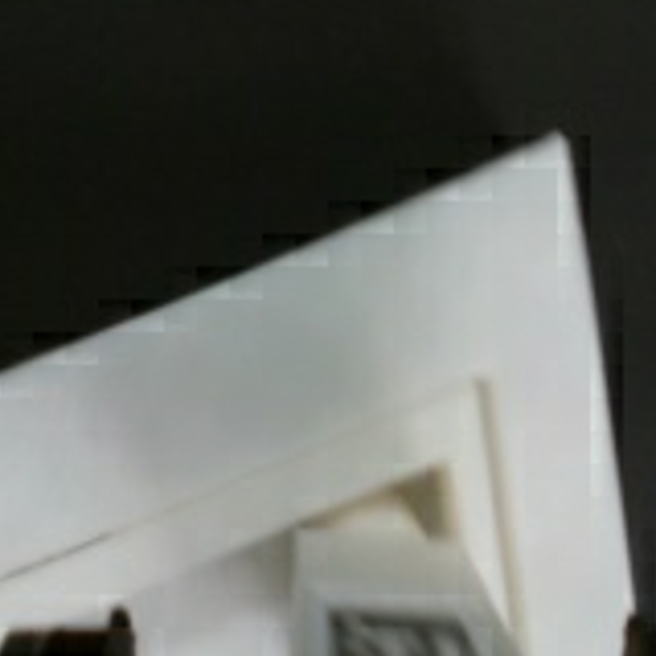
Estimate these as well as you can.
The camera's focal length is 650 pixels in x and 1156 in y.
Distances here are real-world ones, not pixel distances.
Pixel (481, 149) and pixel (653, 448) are 55 mm apart.
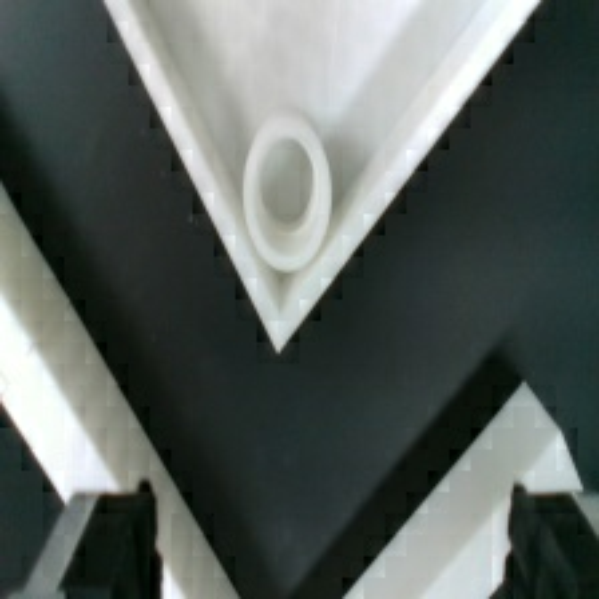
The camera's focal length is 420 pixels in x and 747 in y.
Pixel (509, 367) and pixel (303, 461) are 100 mm apart.
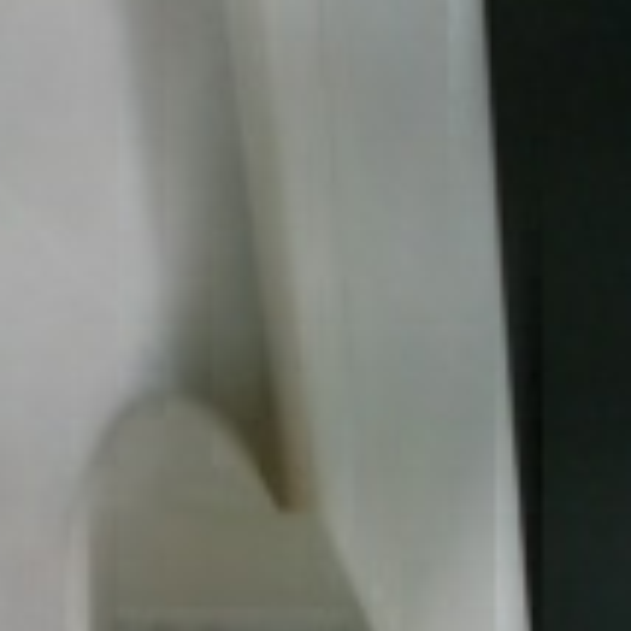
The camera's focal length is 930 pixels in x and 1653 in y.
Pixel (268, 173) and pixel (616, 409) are 67 mm apart.
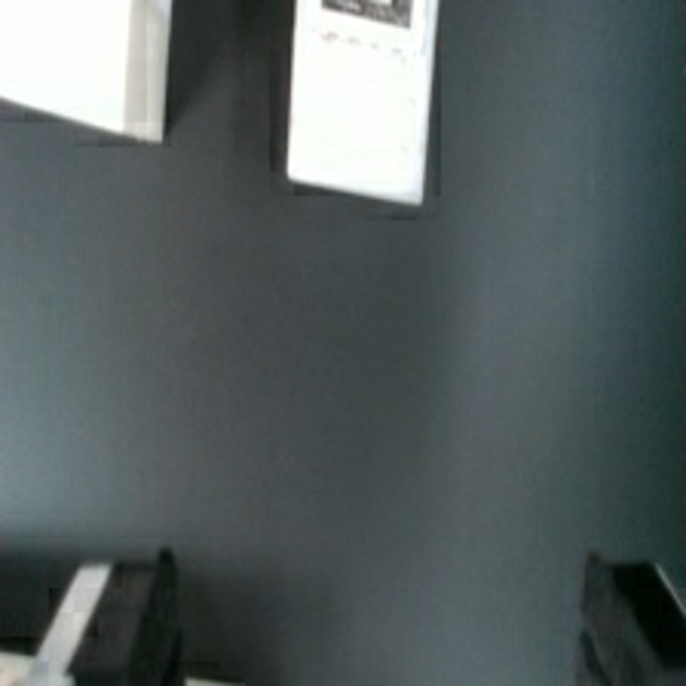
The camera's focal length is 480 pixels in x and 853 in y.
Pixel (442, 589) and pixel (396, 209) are 67 mm apart.
